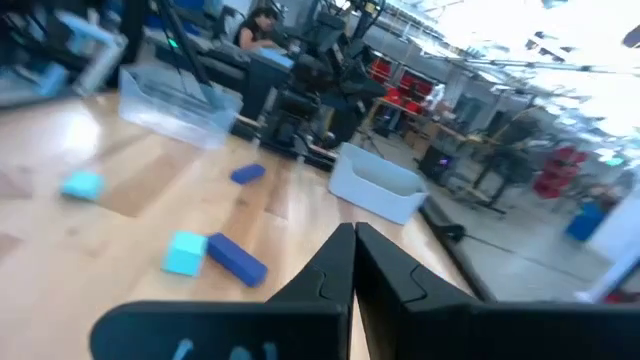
**the depth at the cyan cube located at x=185, y=253? Measure in meters. Leave out the unit.**
0.300

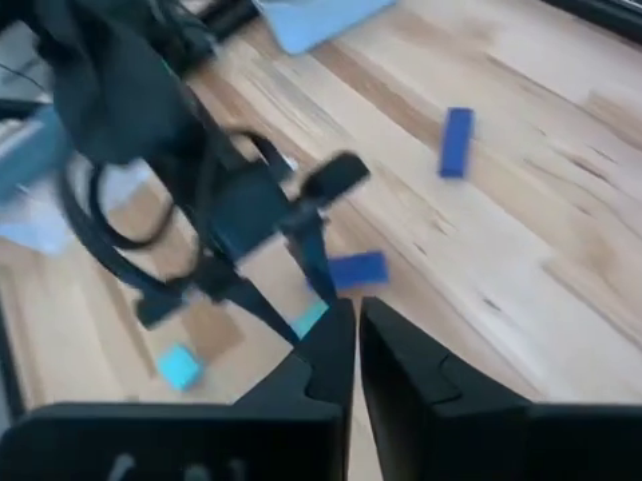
**the depth at the blue bar located at x=359, y=271? Measure in meters. Leave out the unit.**
0.397

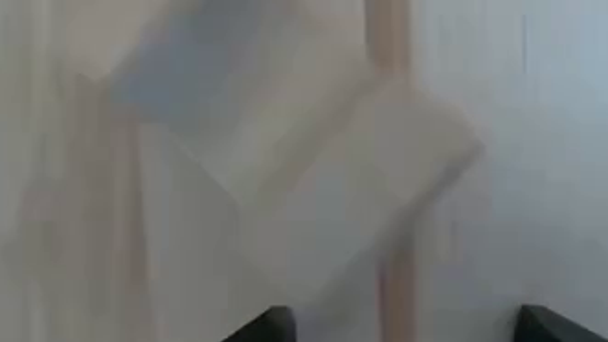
**the depth at the spot at x=76, y=260? Measure in meters. Leave out the unit.**
0.115

